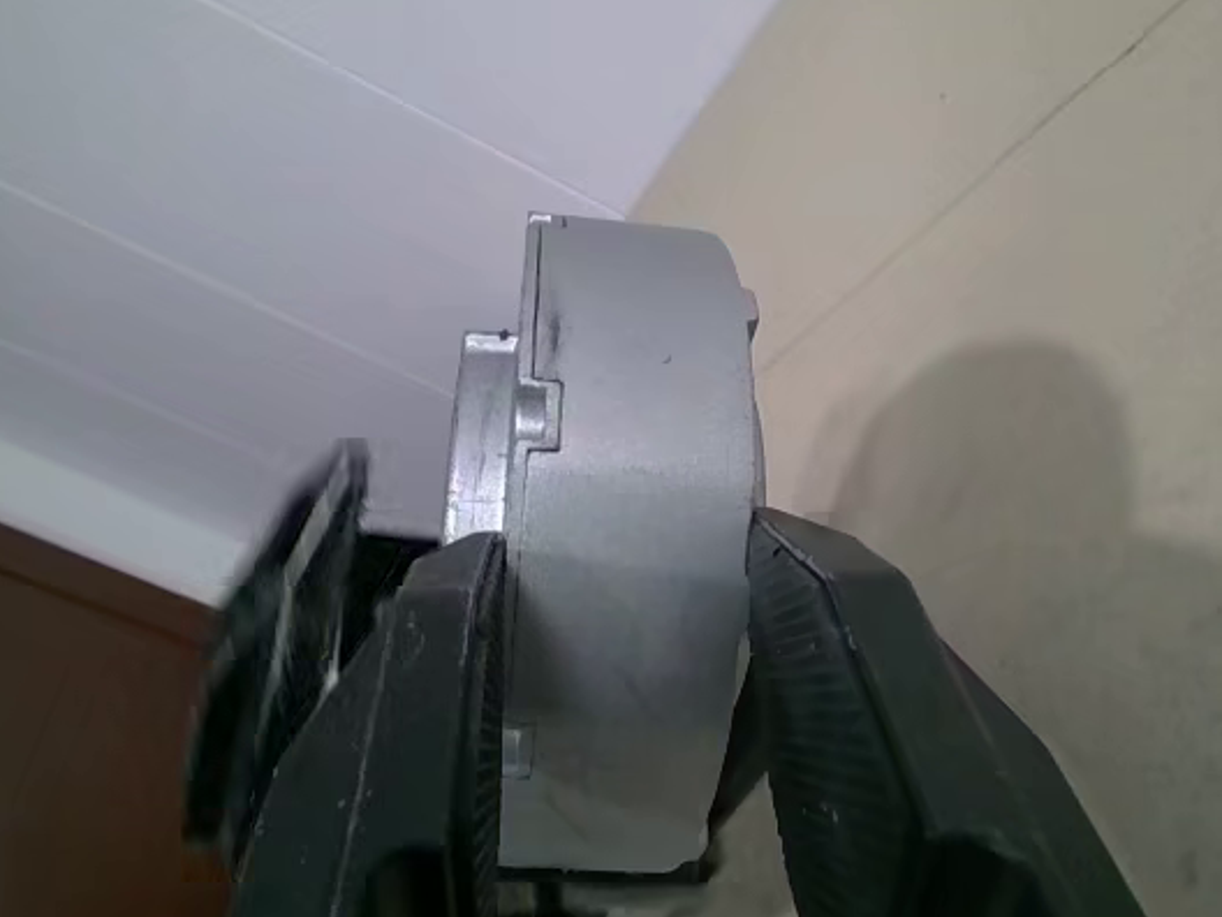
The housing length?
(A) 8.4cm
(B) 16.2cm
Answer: (A)
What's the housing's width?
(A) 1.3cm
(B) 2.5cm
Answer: (B)
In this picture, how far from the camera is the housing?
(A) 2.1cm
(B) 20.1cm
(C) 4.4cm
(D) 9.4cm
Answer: (D)
